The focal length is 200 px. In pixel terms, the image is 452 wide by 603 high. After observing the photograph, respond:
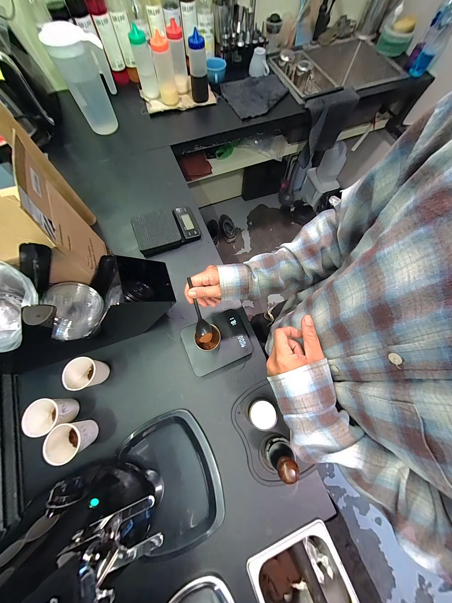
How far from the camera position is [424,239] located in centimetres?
17.3

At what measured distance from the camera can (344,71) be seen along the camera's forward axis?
45.45 inches

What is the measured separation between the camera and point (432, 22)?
91.2 cm

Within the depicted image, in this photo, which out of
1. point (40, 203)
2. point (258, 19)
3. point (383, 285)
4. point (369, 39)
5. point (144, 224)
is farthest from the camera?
point (369, 39)

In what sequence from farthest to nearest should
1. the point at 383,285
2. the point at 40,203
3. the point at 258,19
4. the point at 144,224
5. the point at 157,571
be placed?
1. the point at 258,19
2. the point at 144,224
3. the point at 157,571
4. the point at 40,203
5. the point at 383,285

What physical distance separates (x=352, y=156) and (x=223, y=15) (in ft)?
3.862

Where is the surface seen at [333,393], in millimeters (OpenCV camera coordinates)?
(149, 127, 278)

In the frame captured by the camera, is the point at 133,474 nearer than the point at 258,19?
Yes

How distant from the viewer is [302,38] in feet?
3.404

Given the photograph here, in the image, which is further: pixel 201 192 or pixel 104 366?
pixel 201 192

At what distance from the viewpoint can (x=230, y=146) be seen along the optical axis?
39.97 inches

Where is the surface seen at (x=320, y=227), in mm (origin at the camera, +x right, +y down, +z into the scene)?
(183, -144, 388)

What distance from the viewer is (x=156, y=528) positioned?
415 mm

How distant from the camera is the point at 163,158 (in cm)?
77.0

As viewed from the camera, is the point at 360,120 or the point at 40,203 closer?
the point at 40,203

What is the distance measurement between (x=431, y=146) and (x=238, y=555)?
71.2cm

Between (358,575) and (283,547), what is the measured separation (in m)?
0.147

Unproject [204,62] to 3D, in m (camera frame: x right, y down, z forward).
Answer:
(-0.081, -0.898, 0.750)

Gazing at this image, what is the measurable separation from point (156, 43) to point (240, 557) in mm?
1434

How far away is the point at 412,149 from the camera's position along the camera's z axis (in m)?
0.207

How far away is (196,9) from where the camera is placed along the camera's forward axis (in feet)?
2.517

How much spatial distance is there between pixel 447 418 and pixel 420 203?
0.592 ft

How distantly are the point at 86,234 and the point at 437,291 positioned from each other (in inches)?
24.42
